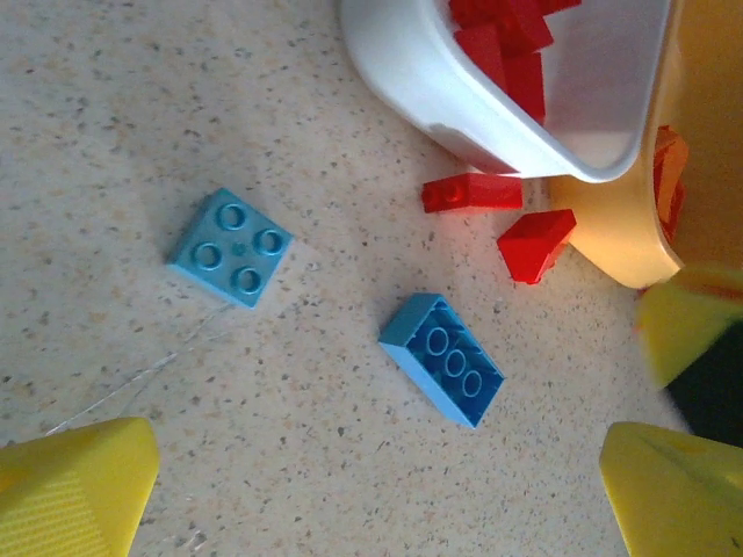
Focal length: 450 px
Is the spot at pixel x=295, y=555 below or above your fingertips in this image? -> In the image, the spot at pixel x=295, y=555 is below the fingertips.
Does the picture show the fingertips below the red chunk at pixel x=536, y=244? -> Yes.
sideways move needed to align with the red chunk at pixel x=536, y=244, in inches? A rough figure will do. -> For the red chunk at pixel x=536, y=244: 3 inches to the right.
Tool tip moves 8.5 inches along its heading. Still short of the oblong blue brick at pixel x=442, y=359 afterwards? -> no
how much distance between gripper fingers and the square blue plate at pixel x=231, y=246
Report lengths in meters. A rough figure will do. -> roughly 0.09 meters
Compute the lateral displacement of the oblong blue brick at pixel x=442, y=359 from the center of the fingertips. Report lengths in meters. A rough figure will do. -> About 0.03 meters to the right.
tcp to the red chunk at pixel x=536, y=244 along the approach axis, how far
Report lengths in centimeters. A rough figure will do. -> The red chunk at pixel x=536, y=244: 16 centimeters.
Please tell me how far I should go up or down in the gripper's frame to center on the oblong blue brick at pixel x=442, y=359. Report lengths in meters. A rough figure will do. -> The gripper's vertical error to the oblong blue brick at pixel x=442, y=359, expressed in its own frame, is 0.06 meters down.
